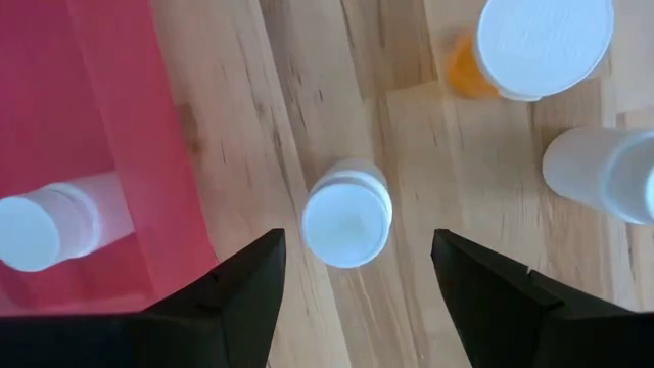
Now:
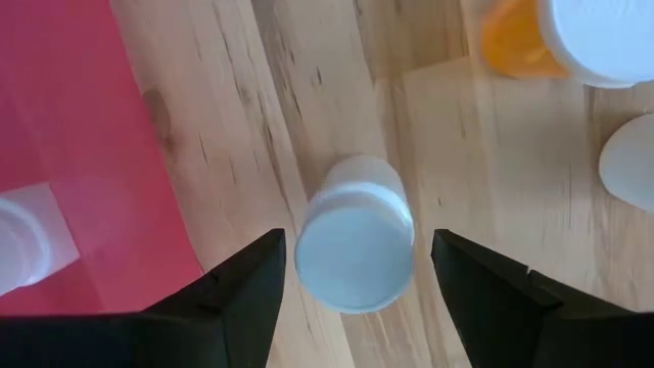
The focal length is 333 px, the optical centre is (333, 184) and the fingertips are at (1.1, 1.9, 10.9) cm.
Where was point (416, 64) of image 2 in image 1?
[396, 87]
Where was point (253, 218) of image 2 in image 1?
[262, 210]
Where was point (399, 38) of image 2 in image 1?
[383, 66]
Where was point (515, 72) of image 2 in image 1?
[473, 93]
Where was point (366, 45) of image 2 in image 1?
[357, 72]
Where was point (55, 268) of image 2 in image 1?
[102, 245]
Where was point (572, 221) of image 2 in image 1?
[525, 213]
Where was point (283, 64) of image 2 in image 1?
[292, 85]
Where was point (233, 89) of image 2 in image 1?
[250, 103]
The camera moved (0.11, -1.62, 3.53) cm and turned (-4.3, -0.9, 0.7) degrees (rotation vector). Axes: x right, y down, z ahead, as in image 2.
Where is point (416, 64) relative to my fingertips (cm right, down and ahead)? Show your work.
Match in image 1: (396, 87)
Lens distortion: small, but the point shifts too little to triangulate reliably
Estimated depth ≈ 14.7 cm
Right of the camera = (x - centre x) × depth / focal length = (416 - 333) × 14.7 / 333 = 3.7 cm
Down from the camera = (y - centre y) × depth / focal length = (64 - 184) × 14.7 / 333 = -5.3 cm
From the fingertips = (right, down, depth) - fingertips = (3.7, -5.3, 14.7) - (1.1, 1.9, 10.9) = (2.6, -7.2, 3.8) cm
Between the fingers? no
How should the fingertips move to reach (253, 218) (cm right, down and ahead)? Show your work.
Match in image 1: (262, 210)
Lens distortion: small
Without the rotation = (262, 210) rotated by (4.3, 0.9, -0.7) degrees = (268, 186)
Parallax in y = 186 - 218 = -32 px
Pixels from centre = 186 - 184 = 2 px
Depth = (focal length × move down - pixels from centre × move ahead) / parallax = (333 × (-1.62) - 2 × 3.53) / (-32) = (-539.46 - 7.06) / (-32) = -546.52 / (-32) = 17.1 cm
Right of the camera = (x - centre x) × depth / focal length = (253 - 333) × 17.1 / 333 = -4.1 cm
Down from the camera = (y - centre y) × depth / focal length = (218 - 184) × 17.1 / 333 = 1.7 cm
From the fingertips = (right, down, depth) - fingertips = (-4.1, 1.7, 17.1) - (1.1, 1.9, 10.9) = (-5.2, -0.2, 6.2) cm
Between the fingers? no
